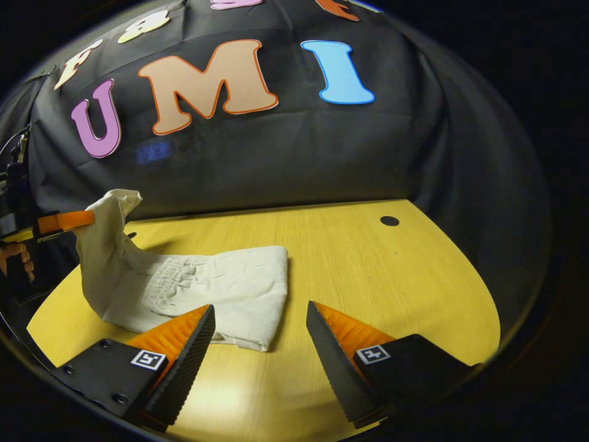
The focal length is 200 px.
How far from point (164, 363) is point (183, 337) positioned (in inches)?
1.32

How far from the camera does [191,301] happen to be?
0.904 feet

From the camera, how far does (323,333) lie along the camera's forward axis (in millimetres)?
106

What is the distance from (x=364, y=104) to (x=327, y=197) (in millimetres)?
363

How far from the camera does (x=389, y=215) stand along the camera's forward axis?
53.6 cm

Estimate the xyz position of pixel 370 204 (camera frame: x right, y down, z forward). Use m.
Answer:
(0.254, -0.060, 0.613)

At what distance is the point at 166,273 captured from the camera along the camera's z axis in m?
0.31

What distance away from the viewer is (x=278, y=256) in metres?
0.36

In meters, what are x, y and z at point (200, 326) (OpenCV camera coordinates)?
(-0.057, 0.078, 0.098)

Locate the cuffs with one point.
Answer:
(109, 215)

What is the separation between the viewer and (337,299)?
0.30 metres

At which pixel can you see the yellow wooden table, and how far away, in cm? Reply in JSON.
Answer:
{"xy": [385, 288], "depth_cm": 30.6}

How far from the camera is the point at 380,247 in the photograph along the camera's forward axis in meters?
0.41

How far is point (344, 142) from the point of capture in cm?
52.0

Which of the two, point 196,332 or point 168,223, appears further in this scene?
point 168,223

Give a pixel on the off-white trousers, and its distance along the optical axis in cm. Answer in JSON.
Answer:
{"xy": [207, 288], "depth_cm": 31.1}

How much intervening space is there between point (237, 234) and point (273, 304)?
31.2 centimetres

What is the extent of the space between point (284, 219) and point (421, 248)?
1.287 feet

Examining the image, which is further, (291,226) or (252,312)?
(291,226)

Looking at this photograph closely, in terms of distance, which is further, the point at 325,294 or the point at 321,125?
the point at 321,125
